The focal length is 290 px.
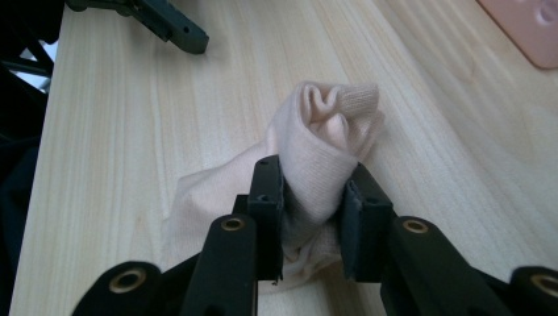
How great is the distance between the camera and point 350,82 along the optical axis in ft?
0.468

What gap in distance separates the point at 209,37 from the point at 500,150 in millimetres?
167

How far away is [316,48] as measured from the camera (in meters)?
0.158

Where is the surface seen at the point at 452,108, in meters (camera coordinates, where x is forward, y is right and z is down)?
(0.124, 0.076, -0.022)

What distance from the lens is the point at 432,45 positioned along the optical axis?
0.459ft

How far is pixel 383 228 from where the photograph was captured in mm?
70

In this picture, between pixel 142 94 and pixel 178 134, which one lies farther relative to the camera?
pixel 142 94

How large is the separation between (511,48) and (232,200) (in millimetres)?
141

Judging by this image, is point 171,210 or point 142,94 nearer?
point 171,210

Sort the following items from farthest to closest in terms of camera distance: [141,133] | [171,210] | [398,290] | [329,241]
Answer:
[141,133], [171,210], [329,241], [398,290]

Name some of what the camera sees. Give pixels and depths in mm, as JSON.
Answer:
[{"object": "pale beige rolled sock", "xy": [329, 132], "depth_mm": 89}]

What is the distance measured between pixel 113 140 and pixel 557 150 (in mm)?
210

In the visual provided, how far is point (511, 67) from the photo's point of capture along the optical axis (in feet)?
0.410

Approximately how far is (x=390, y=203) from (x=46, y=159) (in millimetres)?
198

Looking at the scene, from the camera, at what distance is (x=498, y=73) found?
12.5 centimetres

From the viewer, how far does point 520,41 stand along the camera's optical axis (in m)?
0.123

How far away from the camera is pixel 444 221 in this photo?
0.106 m

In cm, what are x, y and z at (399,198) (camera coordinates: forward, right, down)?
(11.4, 4.8, 1.6)
